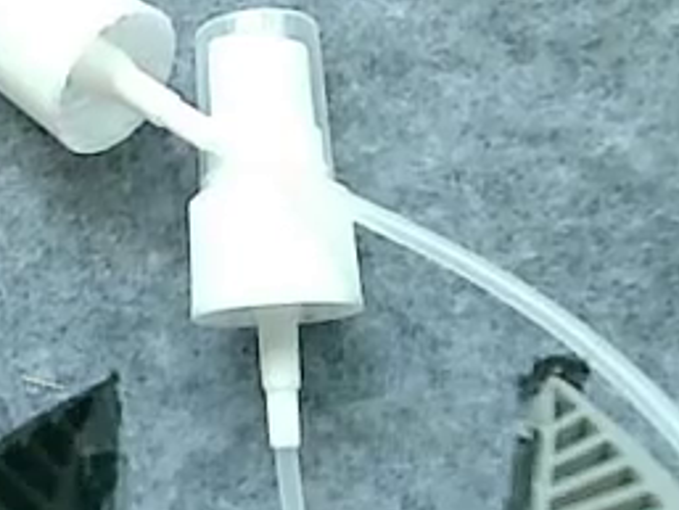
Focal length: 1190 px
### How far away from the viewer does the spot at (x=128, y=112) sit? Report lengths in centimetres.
16.5 centimetres

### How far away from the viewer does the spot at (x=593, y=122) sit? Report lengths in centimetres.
17.1 centimetres

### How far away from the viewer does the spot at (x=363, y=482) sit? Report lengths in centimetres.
17.0 centimetres

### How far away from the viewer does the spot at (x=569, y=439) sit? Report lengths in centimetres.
12.1 centimetres

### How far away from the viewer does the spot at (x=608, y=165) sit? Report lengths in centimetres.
17.0 centimetres

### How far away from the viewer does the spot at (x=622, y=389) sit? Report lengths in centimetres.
16.7 centimetres

